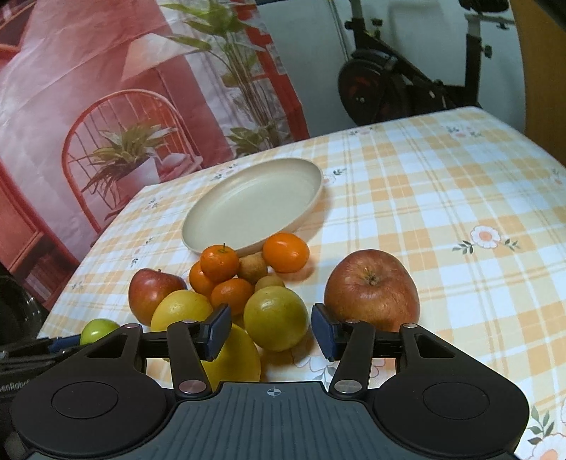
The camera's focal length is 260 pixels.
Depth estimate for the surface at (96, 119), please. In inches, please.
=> 22.4
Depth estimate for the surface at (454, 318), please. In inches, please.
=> 5.8
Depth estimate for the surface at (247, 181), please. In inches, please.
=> 15.8
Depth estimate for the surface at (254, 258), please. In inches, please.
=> 9.6
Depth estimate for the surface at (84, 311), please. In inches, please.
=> 13.6
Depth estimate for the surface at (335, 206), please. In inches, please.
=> 11.5
